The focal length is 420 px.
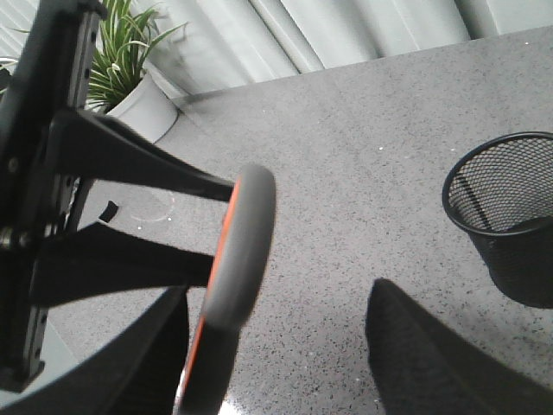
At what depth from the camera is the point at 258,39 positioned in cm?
85.1

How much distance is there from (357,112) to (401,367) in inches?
22.12

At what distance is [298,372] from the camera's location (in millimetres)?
392

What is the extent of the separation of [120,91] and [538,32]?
35.14 inches

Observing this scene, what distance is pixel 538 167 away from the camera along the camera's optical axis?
1.007 feet

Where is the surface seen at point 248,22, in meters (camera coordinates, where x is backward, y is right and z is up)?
(-0.829, -0.061, 0.342)

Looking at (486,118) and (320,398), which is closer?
(320,398)

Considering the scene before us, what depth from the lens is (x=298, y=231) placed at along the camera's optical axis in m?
0.523

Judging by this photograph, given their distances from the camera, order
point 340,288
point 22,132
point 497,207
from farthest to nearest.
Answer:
point 340,288 > point 497,207 > point 22,132

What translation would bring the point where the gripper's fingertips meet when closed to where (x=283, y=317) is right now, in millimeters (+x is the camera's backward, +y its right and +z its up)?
(-328, 3, -93)

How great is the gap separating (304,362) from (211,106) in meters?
0.766

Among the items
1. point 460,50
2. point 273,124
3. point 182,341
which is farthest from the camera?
point 273,124

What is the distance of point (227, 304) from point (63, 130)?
117 millimetres

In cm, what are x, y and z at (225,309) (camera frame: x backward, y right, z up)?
(-9.4, -1.2, -2.5)

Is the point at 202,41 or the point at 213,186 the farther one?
the point at 202,41

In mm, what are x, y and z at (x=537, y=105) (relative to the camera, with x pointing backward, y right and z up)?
(-432, 260, 95)

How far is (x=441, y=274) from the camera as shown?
0.372 metres

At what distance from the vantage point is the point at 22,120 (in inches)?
6.14

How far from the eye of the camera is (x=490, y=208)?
339 millimetres

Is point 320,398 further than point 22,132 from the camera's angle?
Yes

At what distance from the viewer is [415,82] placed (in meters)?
0.584

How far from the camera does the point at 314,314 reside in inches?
16.73

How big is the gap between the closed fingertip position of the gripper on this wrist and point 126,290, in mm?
93

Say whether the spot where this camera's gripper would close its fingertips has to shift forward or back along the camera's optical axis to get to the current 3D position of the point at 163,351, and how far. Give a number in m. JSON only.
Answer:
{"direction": "back", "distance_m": 0.028}

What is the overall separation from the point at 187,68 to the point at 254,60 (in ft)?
0.819

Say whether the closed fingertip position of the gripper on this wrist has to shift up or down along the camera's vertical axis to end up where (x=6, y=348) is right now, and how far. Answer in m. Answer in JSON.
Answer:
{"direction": "down", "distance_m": 0.032}
